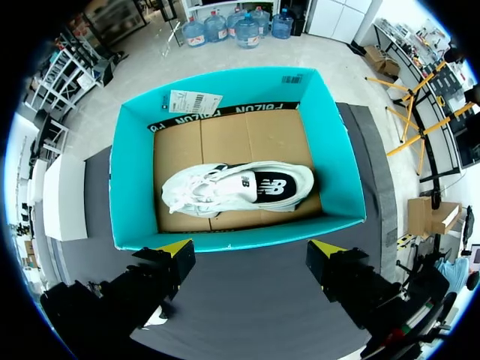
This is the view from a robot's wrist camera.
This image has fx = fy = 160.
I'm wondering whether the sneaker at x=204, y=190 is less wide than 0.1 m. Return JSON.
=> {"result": true}
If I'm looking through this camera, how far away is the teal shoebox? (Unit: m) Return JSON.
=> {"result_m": 0.280}
